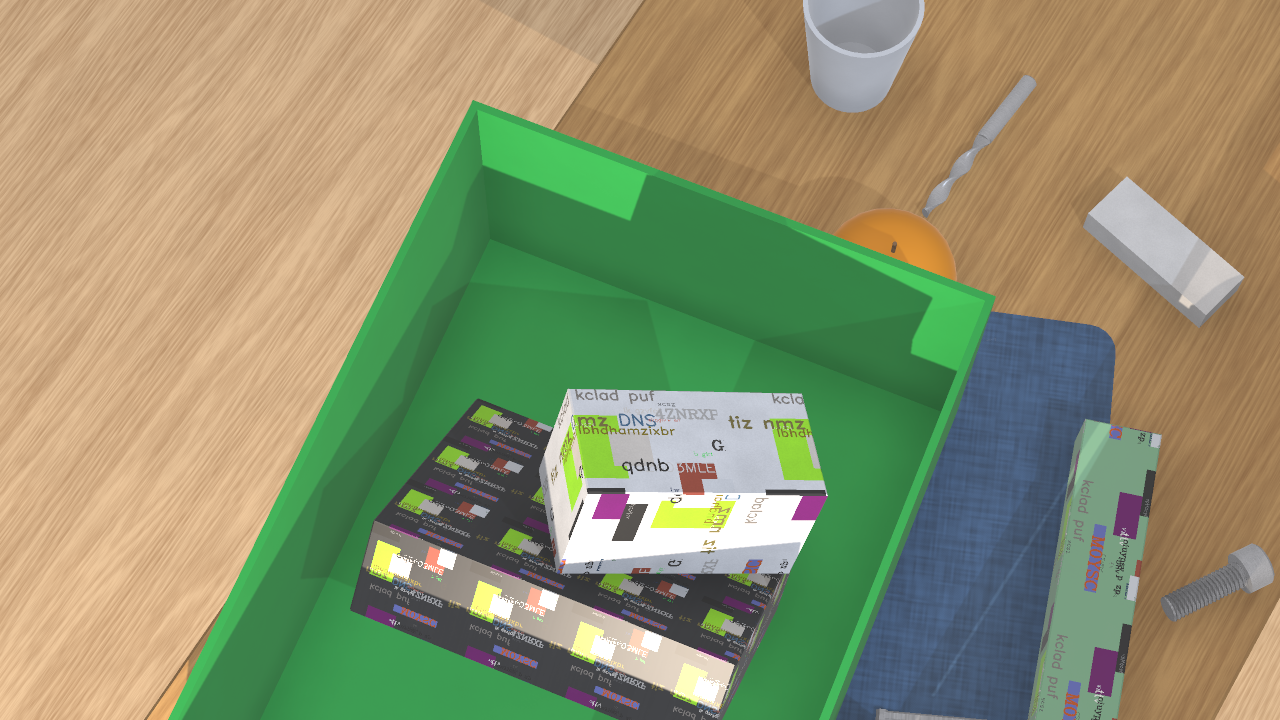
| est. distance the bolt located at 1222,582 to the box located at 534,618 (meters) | 0.41 |
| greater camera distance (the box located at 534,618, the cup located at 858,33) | cup |
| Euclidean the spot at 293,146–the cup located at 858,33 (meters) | 1.02 |
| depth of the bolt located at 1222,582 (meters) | 1.49 |
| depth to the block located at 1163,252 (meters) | 1.57 |
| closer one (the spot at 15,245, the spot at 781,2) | spot at 781,2 |
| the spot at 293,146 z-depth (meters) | 2.54 |
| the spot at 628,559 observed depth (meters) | 1.36 |
